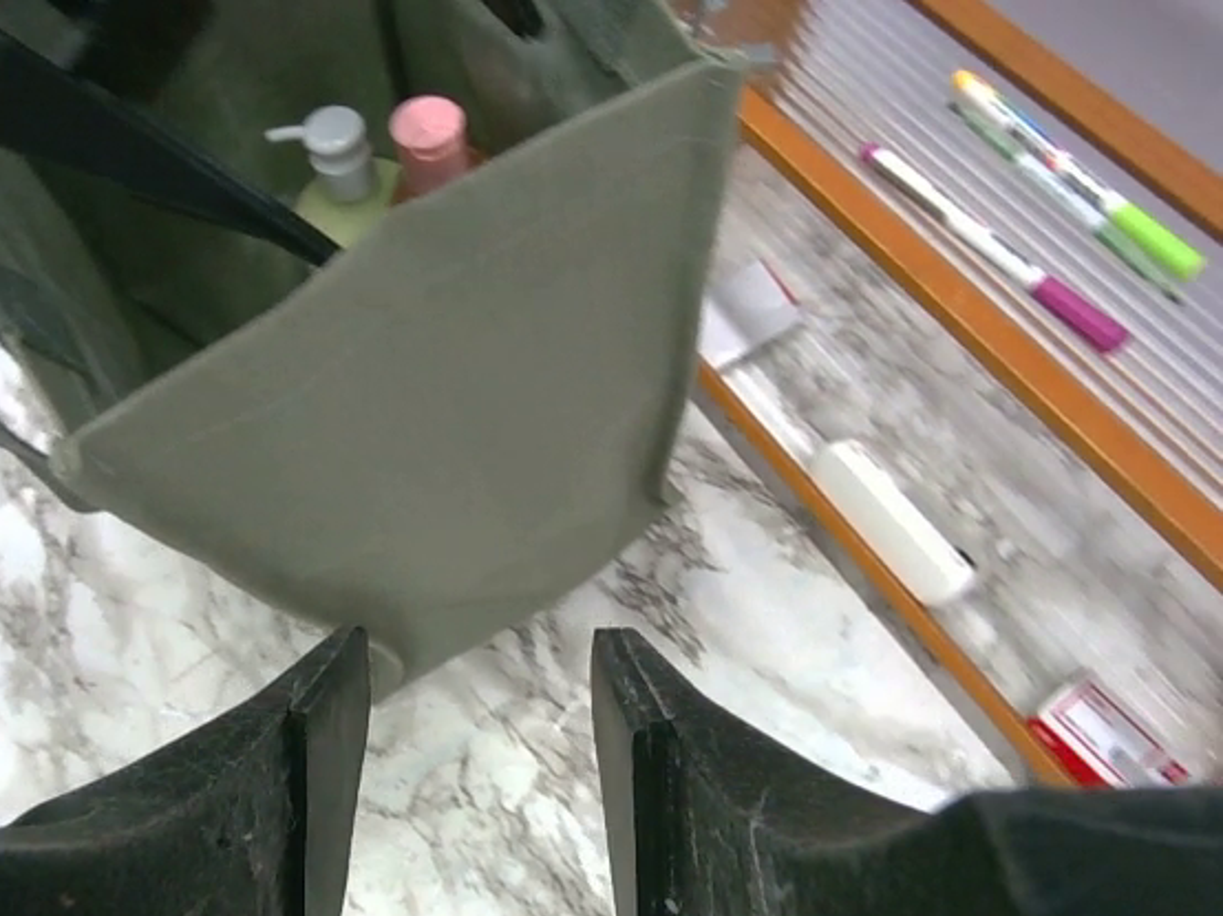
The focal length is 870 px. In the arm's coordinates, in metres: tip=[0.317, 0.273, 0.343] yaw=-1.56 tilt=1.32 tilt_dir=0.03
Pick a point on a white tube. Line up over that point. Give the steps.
White tube: pixel (892, 519)
Spot straight below the gripper: (554, 838)
Error right in the picture ≈ 0.185 m
Error up in the picture ≈ 0.150 m
Picture right, in the arm's axes = (cos(yaw), sin(yaw)) = (cos(-1.56), sin(-1.56)) = (0.011, -1.000)
Picture up, in the arm's axes = (-sin(yaw), cos(yaw)) = (1.000, 0.011)
Move = error right * picture right + error up * picture up = 0.185 * (0.011, -1.000) + 0.150 * (1.000, 0.011) = (0.152, -0.183) m
Goal = tip + move = (0.317, 0.273) + (0.152, -0.183) = (0.469, 0.090) m
Distance to move = sqrt(0.152^2 + (-0.183)^2) = 0.238 m
Lined up before moving (within 0.02 m)? 0.238 >= 0.02, so no
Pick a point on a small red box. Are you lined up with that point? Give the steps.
Small red box: pixel (1113, 731)
Spot straight below the gripper: (554, 838)
Error right in the picture ≈ 0.276 m
Error up in the picture ≈ 0.040 m
Picture right, in the arm's axes = (cos(yaw), sin(yaw)) = (cos(-1.56), sin(-1.56)) = (0.011, -1.000)
Picture up, in the arm's axes = (-sin(yaw), cos(yaw)) = (1.000, 0.011)
Move = error right * picture right + error up * picture up = 0.276 * (0.011, -1.000) + 0.040 * (1.000, 0.011) = (0.043, -0.276) m
Goal = tip + move = (0.317, 0.273) + (0.043, -0.276) = (0.360, -0.003) m
Distance to move = sqrt(0.043^2 + (-0.276)^2) = 0.279 m
Lined up (within 0.02 m)? 0.279 >= 0.02, so no
